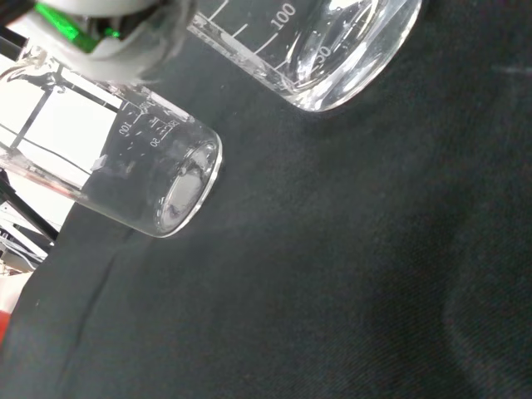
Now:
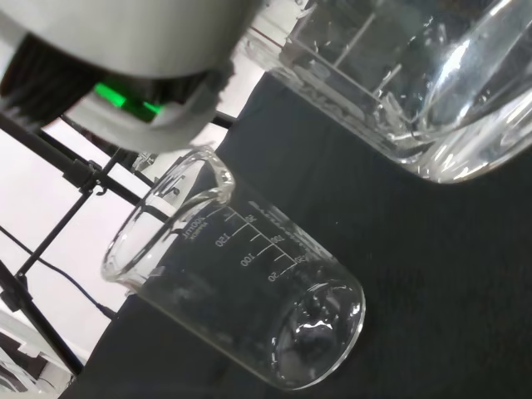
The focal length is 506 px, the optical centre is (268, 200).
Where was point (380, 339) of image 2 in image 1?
[227, 181]
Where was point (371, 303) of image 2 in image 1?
[229, 153]
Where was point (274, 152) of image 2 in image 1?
hidden
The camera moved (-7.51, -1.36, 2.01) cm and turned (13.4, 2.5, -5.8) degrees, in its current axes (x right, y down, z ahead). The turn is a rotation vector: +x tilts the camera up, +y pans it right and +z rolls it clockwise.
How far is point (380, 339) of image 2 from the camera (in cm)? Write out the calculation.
Same point in image 1: (227, 181)
Lens distortion: small
Without the rotation = (227, 181) rotated by (-13.4, -2.5, 5.8) degrees = (200, 295)
Disparity in x = 200 − 380 = -180 px
Pixels from centre = 200 − 268 = -68 px
Depth = (focal length × move right − pixels from centre × move ahead) / disparity = (506 × (-7.51) − (-68) × 2.01) / (-180) = (-3800.06 − (-136.68)) / (-180) = -3663.38 / (-180) = 20.4 cm
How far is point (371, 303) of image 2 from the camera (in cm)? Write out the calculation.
Same point in image 1: (229, 153)
Lens distortion: small
Without the rotation = (229, 153) rotated by (-13.4, -2.5, 5.8) degrees = (205, 267)
Disparity in x = 205 − 371 = -166 px
Pixels from centre = 205 − 268 = -63 px
Depth = (focal length × move right − pixels from centre × move ahead) / disparity = (506 × (-7.51) − (-63) × 2.01) / (-166) = (-3800.06 − (-126.63)) / (-166) = -3673.43 / (-166) = 22.1 cm
